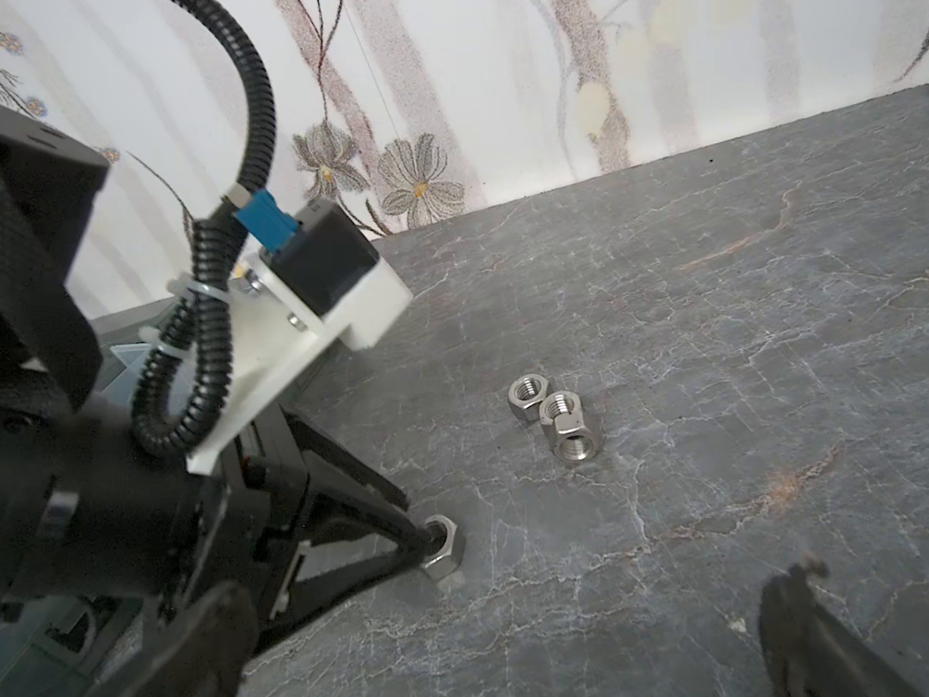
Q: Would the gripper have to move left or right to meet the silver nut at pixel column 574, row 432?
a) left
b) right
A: b) right
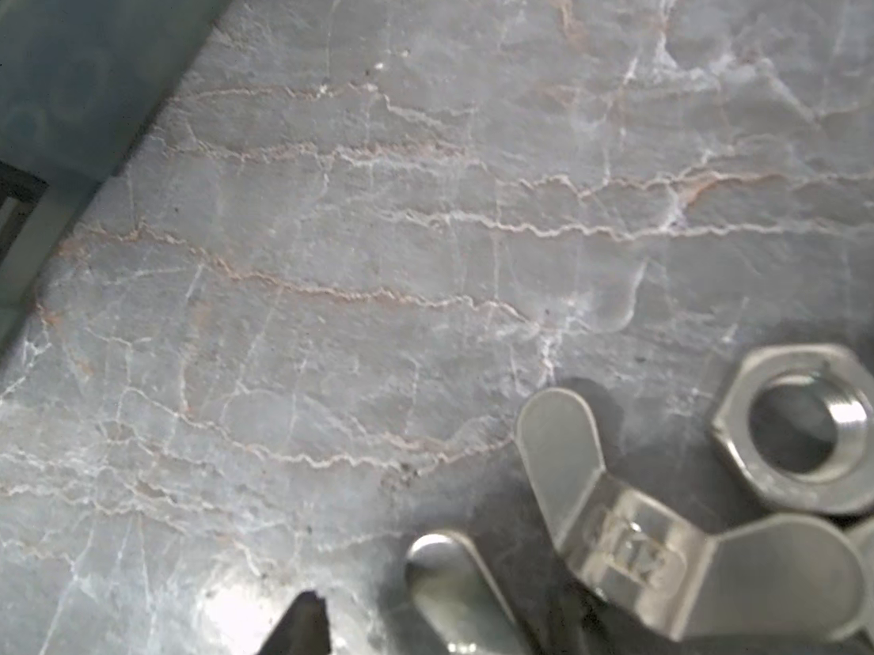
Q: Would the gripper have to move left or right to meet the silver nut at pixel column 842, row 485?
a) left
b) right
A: b) right
